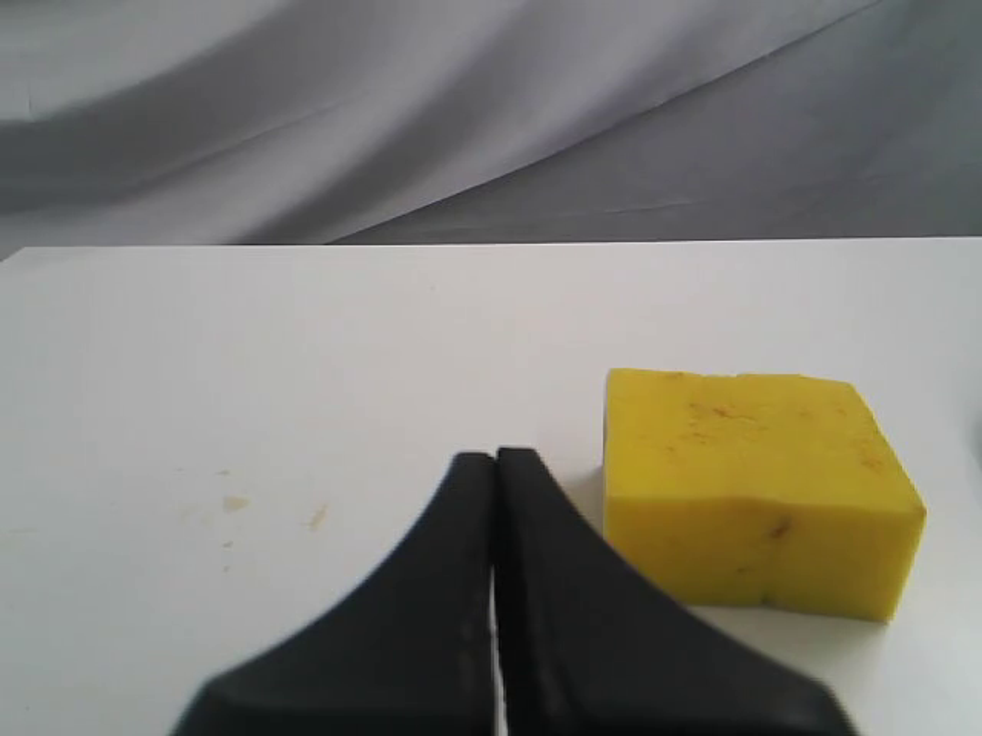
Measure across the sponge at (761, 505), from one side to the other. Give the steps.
Actual size ≈ 11.0 cm
Edge pixels: (752, 604), (774, 375)
Apparent size = √((774 − 752)² + (604 − 375)²) = 230 px
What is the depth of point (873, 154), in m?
1.089
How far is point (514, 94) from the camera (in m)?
1.054
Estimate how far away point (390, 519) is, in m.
0.389
